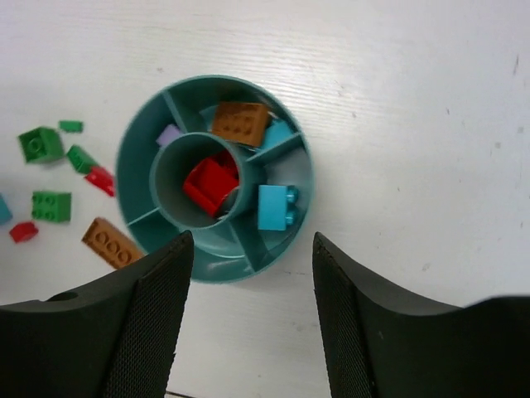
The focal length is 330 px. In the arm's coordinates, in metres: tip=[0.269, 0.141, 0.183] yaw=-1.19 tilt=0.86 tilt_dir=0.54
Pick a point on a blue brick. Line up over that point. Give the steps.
Blue brick: at (277, 211)
Where the gripper would land: (276, 223)
Error right in the image ≈ 0.000 m
Error up in the image ≈ 0.009 m
Image right, in the arm's axes = (cos(yaw), sin(yaw)) = (cos(-1.19), sin(-1.19)) = (0.372, -0.928)
Image up, in the arm's axes = (-sin(yaw), cos(yaw)) = (0.928, 0.372)
Move = error right · image right + error up · image up = 0.000 · (0.372, -0.928) + 0.009 · (0.928, 0.372) = (0.008, 0.003) m
Goal = tip + move = (0.269, 0.141) + (0.008, 0.003) = (0.277, 0.144) m
Length of the move = √(0.008² + 0.003²) = 0.009 m
Lined up before moving (within 0.02 m)? 0.009 < 0.02, so yes
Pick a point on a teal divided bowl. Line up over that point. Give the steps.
Teal divided bowl: at (188, 105)
Where the gripper would land: (276, 223)
Error right in the image ≈ -0.079 m
Error up in the image ≈ 0.092 m
Image right, in the arm's axes = (cos(yaw), sin(yaw)) = (cos(-1.19), sin(-1.19)) = (0.372, -0.928)
Image up, in the arm's axes = (-sin(yaw), cos(yaw)) = (0.928, 0.372)
Move = error right · image right + error up · image up = -0.079 · (0.372, -0.928) + 0.092 · (0.928, 0.372) = (0.056, 0.108) m
Goal = tip + move = (0.269, 0.141) + (0.056, 0.108) = (0.325, 0.249) m
Length of the move = √(0.056² + 0.108²) = 0.122 m
Lined up before moving (within 0.02 m)? 0.122 ≥ 0.02, so no
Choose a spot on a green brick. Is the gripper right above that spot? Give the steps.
Green brick: at (52, 206)
Where the gripper would land: (276, 223)
Error right in the image ≈ -0.252 m
Error up in the image ≈ 0.004 m
Image right, in the arm's axes = (cos(yaw), sin(yaw)) = (cos(-1.19), sin(-1.19)) = (0.372, -0.928)
Image up, in the arm's axes = (-sin(yaw), cos(yaw)) = (0.928, 0.372)
Move = error right · image right + error up · image up = -0.252 · (0.372, -0.928) + 0.004 · (0.928, 0.372) = (-0.090, 0.235) m
Goal = tip + move = (0.269, 0.141) + (-0.090, 0.235) = (0.179, 0.376) m
Length of the move = √((-0.090)² + 0.235²) = 0.252 m
Lined up (within 0.02 m)? 0.252 ≥ 0.02, so no
